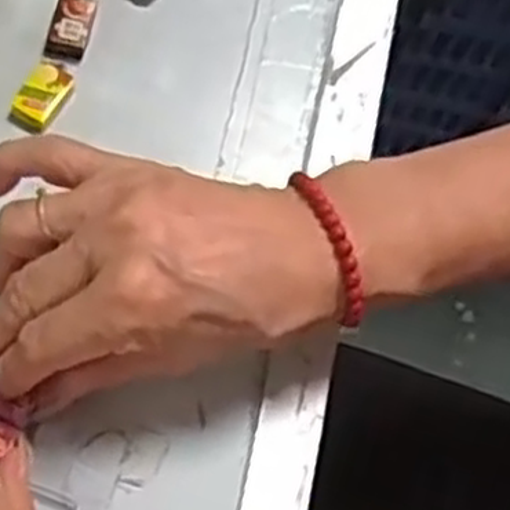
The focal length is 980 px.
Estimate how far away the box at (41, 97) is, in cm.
39.6
